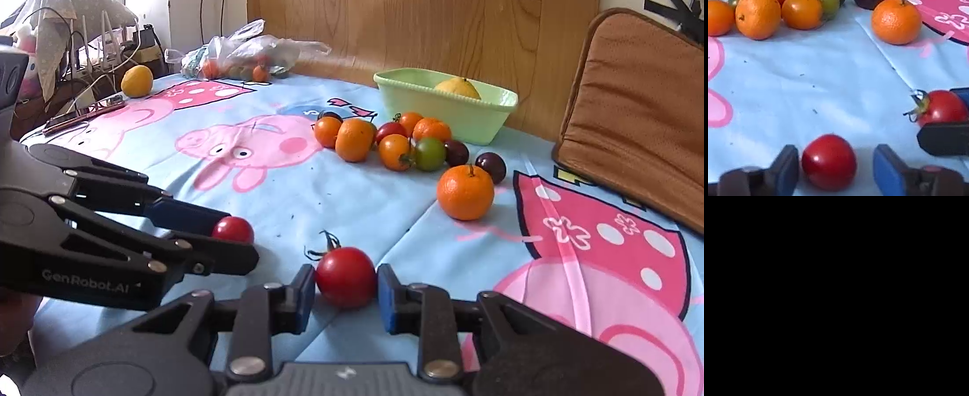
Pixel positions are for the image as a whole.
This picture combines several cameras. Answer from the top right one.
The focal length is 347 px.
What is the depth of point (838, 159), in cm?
14.7
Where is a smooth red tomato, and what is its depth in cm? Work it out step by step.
Position in the image: (829, 162)
Opposite edges: (829, 134), (829, 191)
Apparent size = 191 - 134 = 57 px
True size ~ 2.6 cm
Depth = focal length * true size / apparent size = 347 * 2.6 / 57 = 15.8 cm
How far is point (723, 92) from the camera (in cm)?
20.5
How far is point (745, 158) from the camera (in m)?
0.165
